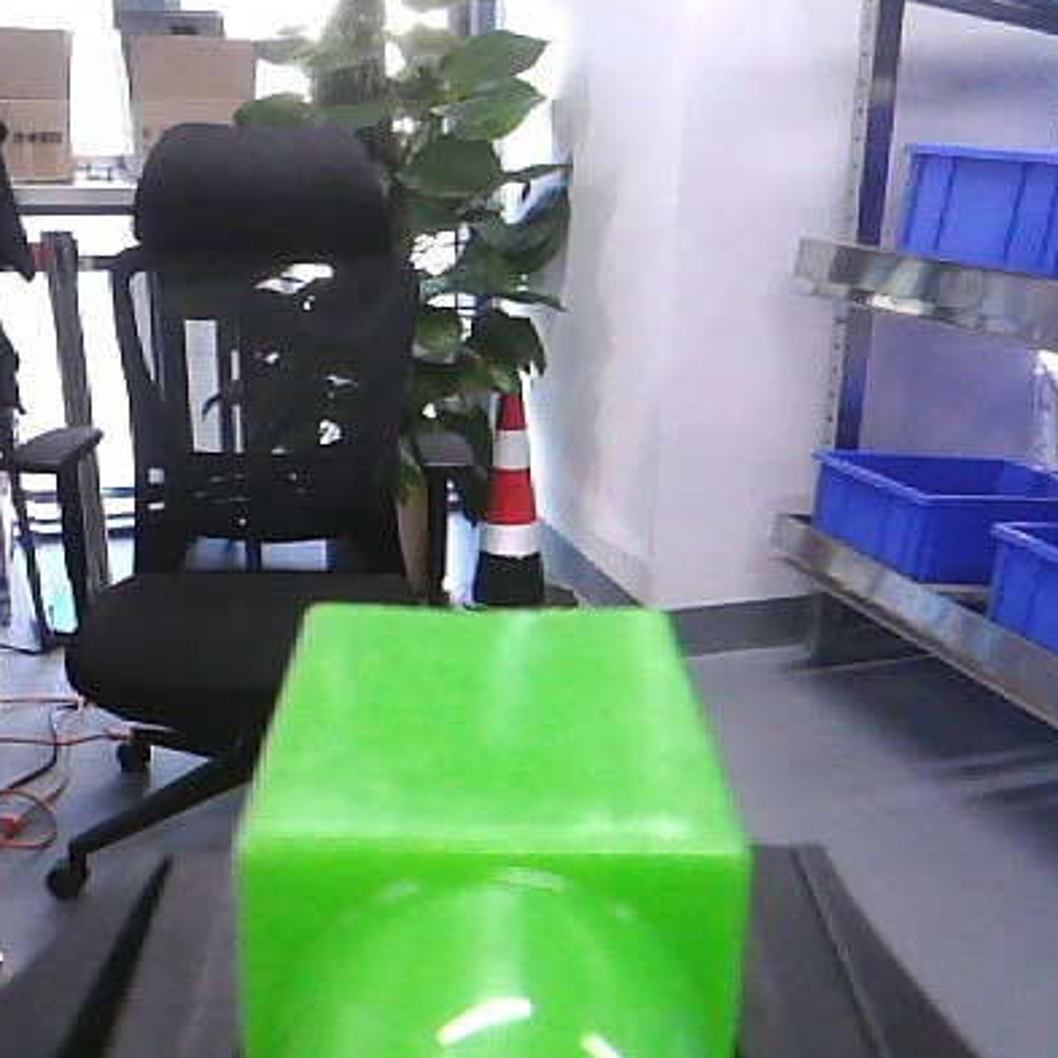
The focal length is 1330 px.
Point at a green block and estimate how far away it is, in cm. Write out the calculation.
Pixel: (488, 763)
Opposite edges: (240, 934), (744, 934)
Size in pixels = 744 - 240 = 504 px
True size ≈ 3.2 cm
Distance = focal length · true size / size in pixels = 1330 · 3.2 / 504 = 8.4 cm
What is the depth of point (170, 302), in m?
2.059
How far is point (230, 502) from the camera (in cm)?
213.8
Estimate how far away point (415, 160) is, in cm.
263.9
